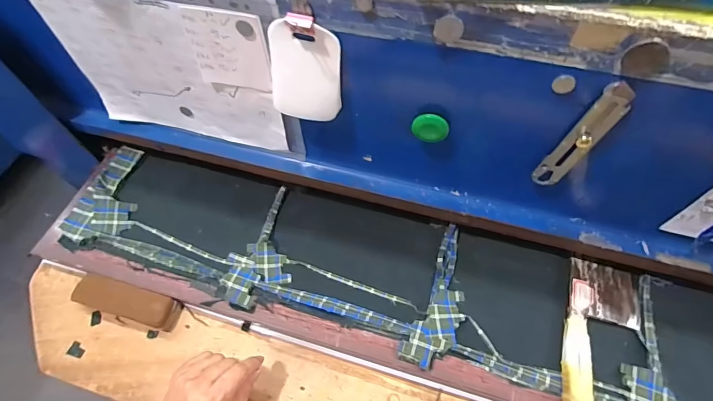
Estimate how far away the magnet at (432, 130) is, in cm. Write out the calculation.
Edge pixels: (410, 128), (450, 128)
True size across the view ~ 4.3 cm
Size in the image = 450 - 410 = 40 px
Focal length ~ 380 px
Depth = focal length * true size / size in the image = 380 * 4.3 / 40 = 40.9 cm
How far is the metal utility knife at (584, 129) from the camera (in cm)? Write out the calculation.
Edge pixels: (628, 83), (540, 185)
True size across the view ~ 13.4 cm
Size in the image = sqrt((628 - 540)**2 + (185 - 83)**2) = 135 px
Depth = focal length * true size / size in the image = 380 * 13.4 / 135 = 37.7 cm
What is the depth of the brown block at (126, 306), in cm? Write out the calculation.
Edge pixels: (74, 287), (176, 320)
True size across the view ~ 15.2 cm
Size in the image = sqrt((176 - 74)**2 + (320 - 287)**2) = 107 px
Depth = focal length * true size / size in the image = 380 * 15.2 / 107 = 54.0 cm
